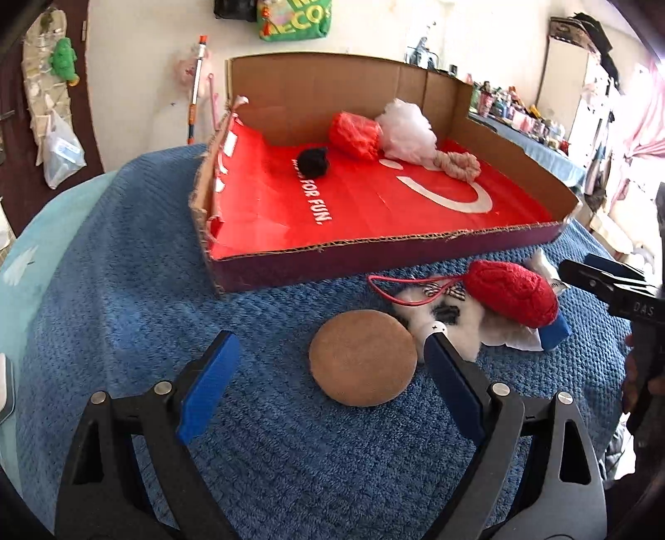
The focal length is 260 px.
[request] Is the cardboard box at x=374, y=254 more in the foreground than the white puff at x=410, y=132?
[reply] Yes.
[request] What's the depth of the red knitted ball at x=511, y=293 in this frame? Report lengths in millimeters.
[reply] The depth is 129 millimeters.
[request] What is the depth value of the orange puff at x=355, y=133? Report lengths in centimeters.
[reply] Looks like 27.3 centimeters.
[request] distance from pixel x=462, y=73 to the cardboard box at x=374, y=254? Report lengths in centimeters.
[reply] Roughly 173.9 centimeters in a straight line.
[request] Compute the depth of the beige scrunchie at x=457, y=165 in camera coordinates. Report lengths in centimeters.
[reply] Its depth is about 30.2 centimeters.
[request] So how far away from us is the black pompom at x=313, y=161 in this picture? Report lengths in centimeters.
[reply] Roughly 24.7 centimeters.
